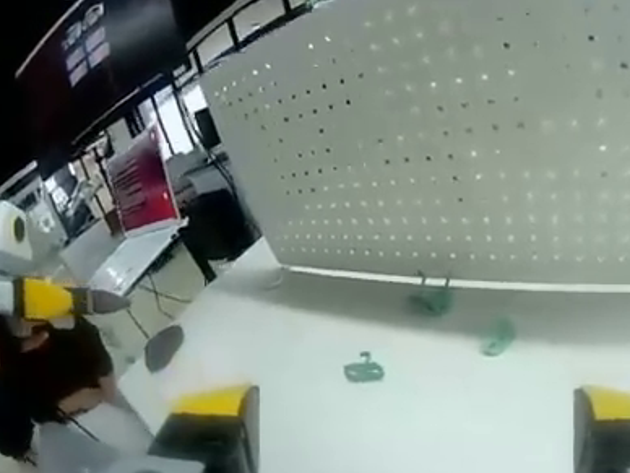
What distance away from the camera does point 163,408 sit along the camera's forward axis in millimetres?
439

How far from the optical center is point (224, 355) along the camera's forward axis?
1.624ft

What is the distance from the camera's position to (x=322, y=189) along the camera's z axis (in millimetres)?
463

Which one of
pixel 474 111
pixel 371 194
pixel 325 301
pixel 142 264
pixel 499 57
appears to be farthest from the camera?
pixel 142 264

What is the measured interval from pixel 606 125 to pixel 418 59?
0.187m

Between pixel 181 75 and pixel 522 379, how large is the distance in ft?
2.471

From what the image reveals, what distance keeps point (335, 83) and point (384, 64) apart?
66 mm

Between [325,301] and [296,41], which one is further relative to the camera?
[325,301]

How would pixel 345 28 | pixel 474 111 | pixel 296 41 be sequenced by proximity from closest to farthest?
pixel 474 111 < pixel 345 28 < pixel 296 41

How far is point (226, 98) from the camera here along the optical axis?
0.481 metres

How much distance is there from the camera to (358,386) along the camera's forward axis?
349mm

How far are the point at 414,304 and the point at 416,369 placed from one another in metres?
0.107

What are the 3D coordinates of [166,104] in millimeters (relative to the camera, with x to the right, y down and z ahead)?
(-2802, -2245, 5456)

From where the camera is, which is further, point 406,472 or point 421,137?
point 421,137

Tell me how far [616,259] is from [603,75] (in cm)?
19.8

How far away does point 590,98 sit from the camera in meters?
0.203

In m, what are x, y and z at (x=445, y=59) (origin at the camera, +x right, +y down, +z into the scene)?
(0.111, -0.165, 0.270)

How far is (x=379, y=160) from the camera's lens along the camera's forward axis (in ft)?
1.247

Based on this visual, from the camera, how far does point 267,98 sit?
0.432 meters

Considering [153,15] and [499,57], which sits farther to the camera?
[153,15]

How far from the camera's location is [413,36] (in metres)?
0.275

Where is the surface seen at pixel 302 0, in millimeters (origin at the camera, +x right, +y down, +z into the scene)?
(-332, -2722, 3372)

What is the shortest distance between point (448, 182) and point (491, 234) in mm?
77
